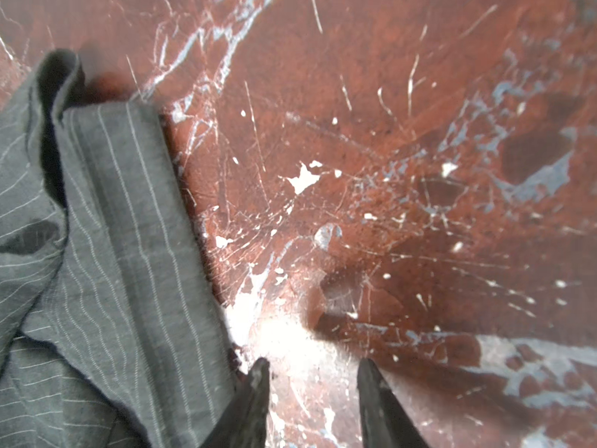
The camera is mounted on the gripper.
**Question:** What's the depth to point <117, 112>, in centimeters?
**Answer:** I'd estimate 11.5 cm.

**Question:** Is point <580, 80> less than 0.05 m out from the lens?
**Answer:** No.

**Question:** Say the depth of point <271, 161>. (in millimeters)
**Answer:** About 107 mm.

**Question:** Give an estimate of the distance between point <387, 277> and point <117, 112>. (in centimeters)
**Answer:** Roughly 13.2 cm.

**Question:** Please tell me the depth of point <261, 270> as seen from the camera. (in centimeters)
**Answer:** Looks like 11.6 cm.

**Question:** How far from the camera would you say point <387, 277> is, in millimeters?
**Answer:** That's 94 mm.

